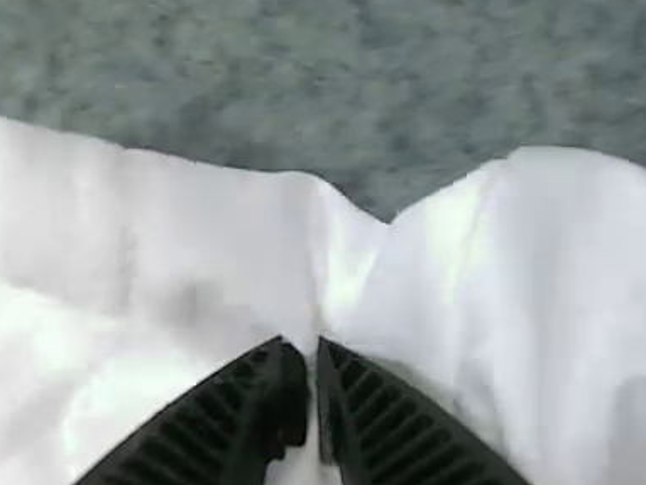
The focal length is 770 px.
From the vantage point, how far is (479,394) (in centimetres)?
12.7

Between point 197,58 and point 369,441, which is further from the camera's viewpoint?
point 197,58

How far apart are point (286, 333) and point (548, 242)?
48 mm

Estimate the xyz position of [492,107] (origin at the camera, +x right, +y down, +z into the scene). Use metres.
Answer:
(0.030, -0.024, 0.136)

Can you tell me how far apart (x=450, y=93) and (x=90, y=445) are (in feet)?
0.293

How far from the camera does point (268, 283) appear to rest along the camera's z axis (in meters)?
0.135

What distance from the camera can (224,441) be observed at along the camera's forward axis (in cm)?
10.6

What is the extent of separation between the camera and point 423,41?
13.7 cm

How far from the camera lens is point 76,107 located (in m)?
0.147

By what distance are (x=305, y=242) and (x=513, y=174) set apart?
1.48 inches

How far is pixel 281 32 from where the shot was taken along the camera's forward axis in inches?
5.53

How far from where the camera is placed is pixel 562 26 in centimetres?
13.3

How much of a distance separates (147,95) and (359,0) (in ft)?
0.141

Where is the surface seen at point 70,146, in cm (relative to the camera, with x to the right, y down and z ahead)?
(-4.4, -1.7, 13.7)

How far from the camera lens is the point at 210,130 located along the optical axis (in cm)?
14.4

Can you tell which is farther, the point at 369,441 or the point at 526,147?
the point at 526,147

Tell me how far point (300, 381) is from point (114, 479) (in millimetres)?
39

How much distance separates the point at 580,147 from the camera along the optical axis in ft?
0.442

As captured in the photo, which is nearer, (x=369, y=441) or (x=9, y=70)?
(x=369, y=441)

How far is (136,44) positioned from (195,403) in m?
0.070

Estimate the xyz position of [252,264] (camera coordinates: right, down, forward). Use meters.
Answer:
(-0.012, 0.004, 0.135)
